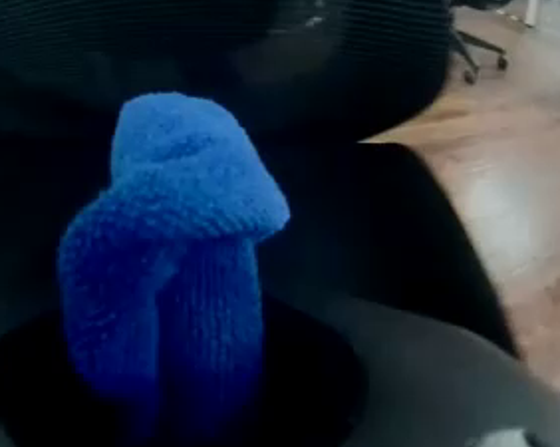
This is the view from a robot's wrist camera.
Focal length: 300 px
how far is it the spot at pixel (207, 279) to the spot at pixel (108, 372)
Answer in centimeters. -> Looks like 3.3 cm.
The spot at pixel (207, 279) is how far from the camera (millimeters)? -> That's 69 mm.
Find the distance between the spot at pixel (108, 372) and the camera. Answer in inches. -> Estimated at 2.5 in.
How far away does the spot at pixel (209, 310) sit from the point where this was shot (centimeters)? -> It's about 7.1 cm away.
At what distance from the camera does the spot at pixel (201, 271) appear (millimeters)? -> 68 mm, roughly.
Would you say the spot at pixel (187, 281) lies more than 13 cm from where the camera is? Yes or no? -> No.
